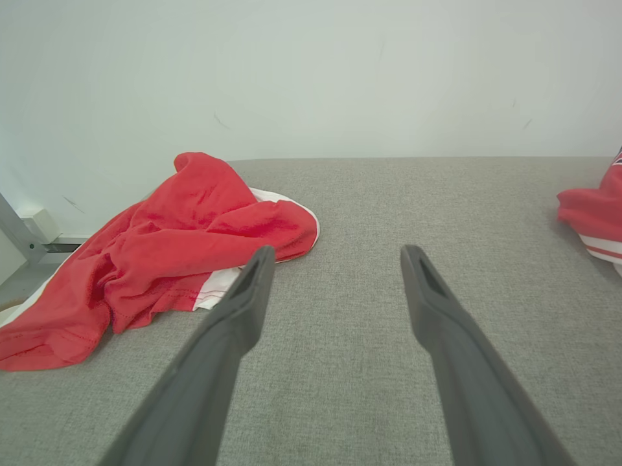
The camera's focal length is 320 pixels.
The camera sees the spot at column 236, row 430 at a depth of 18.9 cm.
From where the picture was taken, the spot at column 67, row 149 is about 74.6 cm away.
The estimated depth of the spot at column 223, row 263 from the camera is 25.3 cm.
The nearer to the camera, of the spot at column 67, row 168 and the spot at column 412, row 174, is the spot at column 412, row 174.
